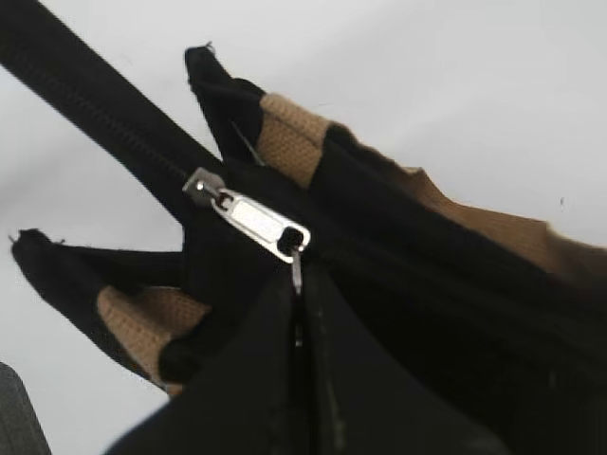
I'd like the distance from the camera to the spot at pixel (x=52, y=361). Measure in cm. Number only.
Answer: 37.6
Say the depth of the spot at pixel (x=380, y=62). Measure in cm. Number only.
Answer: 38.0
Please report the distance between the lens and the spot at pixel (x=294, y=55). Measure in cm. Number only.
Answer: 40.8
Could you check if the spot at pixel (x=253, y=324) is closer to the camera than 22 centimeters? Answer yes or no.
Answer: yes
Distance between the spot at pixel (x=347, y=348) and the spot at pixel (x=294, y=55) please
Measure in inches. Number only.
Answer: 14.3
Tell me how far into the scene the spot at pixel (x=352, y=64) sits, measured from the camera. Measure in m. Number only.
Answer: 0.387
